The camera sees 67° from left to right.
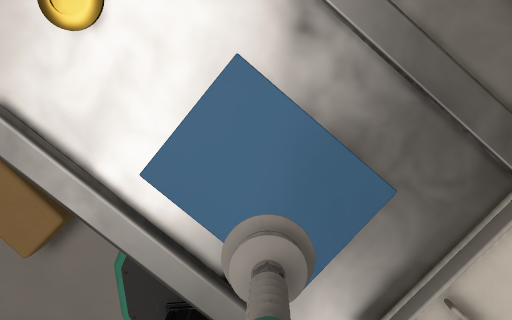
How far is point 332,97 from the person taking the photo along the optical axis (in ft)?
0.937

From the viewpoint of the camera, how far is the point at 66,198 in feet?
0.955

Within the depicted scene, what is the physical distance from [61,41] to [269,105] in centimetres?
16.0

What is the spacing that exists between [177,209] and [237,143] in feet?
0.236

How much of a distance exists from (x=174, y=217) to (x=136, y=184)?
3.9 centimetres

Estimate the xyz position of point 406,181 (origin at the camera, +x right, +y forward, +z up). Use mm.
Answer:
(115, 295, -16)

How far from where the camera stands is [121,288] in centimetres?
98.2

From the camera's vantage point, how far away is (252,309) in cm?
13.3

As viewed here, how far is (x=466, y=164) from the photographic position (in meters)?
0.292

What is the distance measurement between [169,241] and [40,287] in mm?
1207

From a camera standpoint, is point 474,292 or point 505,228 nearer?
point 505,228

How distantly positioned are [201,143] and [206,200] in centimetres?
4.5

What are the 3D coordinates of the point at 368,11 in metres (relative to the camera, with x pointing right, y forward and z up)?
(0.076, 0.262, 0.101)

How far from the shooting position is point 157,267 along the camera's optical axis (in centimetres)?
29.9

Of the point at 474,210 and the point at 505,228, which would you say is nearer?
the point at 505,228

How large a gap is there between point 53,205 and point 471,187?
3.631 ft

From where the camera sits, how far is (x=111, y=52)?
0.285 metres

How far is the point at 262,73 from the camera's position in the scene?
0.284 meters

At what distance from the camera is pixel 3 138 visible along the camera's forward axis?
11.18 inches

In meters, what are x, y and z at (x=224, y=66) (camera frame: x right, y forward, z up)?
(-0.023, 0.284, 0.069)
